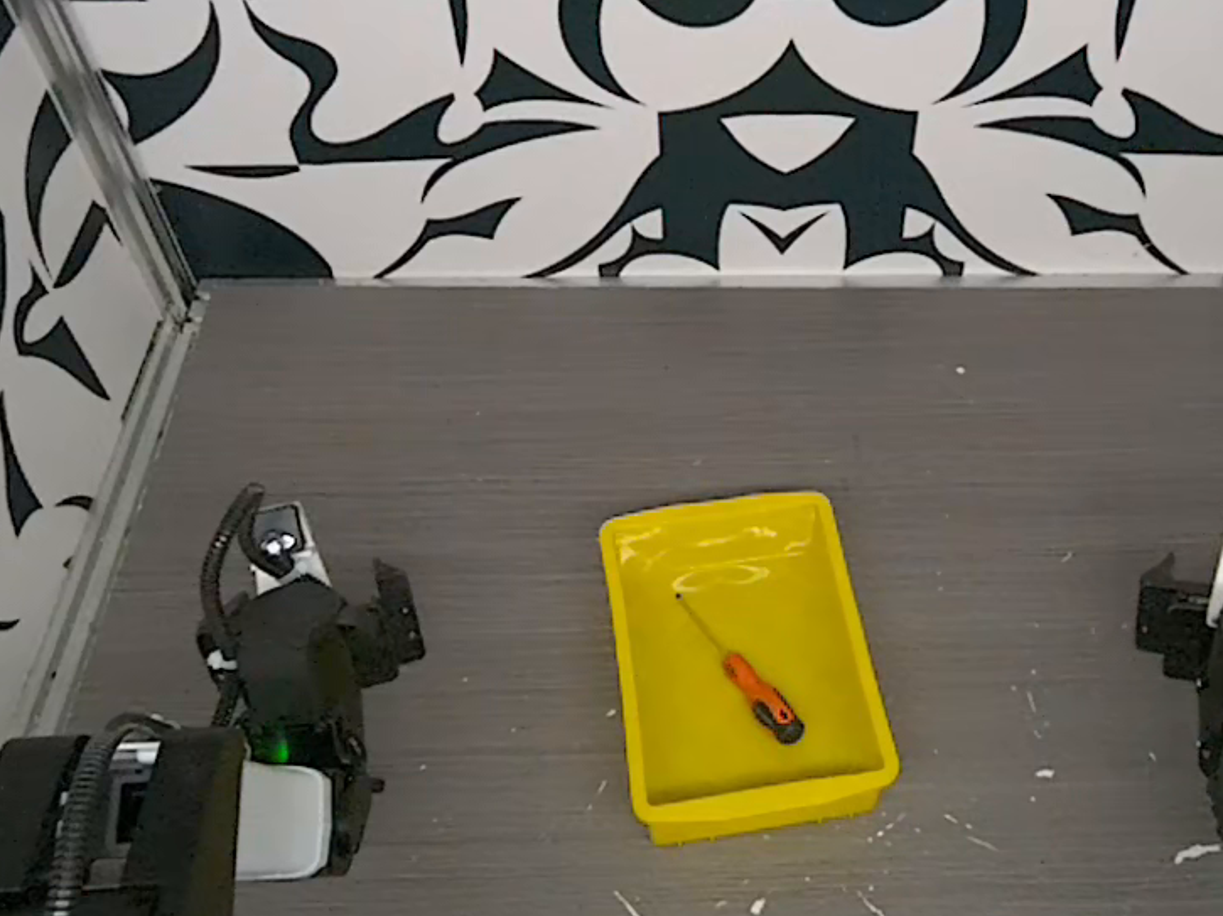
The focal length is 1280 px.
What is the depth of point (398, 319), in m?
1.27
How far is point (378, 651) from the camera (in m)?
0.88
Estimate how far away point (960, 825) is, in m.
0.90
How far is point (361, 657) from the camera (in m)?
0.87
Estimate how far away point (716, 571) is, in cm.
101.7
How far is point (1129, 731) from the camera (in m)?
0.94
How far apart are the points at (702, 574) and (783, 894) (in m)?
0.26
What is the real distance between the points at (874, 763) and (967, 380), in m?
0.43
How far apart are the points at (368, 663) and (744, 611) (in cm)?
28.7
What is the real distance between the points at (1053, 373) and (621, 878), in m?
0.61
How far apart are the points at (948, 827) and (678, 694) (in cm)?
21.8
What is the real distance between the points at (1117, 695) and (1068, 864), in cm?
13.2
